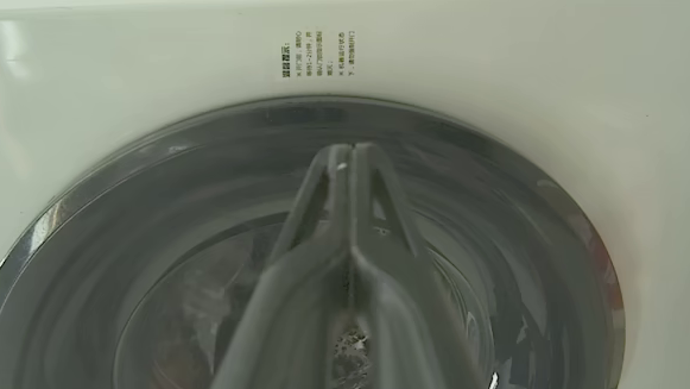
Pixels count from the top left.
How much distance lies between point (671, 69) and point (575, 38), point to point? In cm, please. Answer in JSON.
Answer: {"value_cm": 8.2}
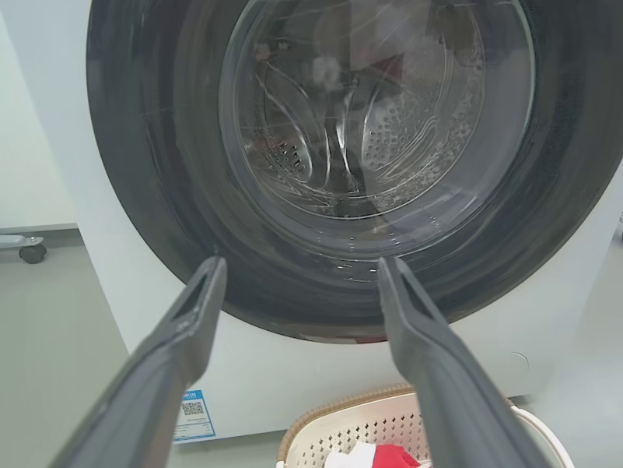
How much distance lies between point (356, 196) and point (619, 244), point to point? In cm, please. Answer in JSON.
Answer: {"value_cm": 109.5}
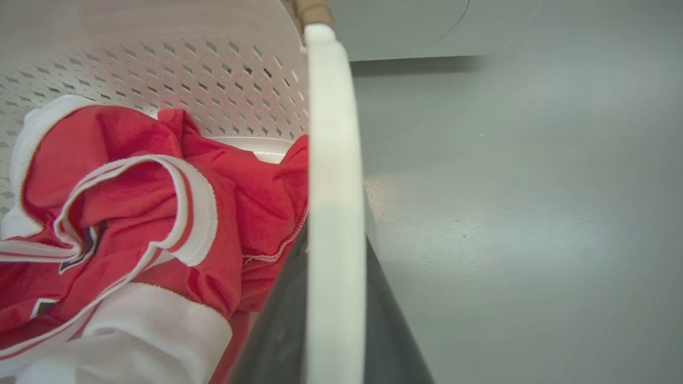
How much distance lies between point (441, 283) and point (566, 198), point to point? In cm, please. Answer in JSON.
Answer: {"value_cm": 11.2}
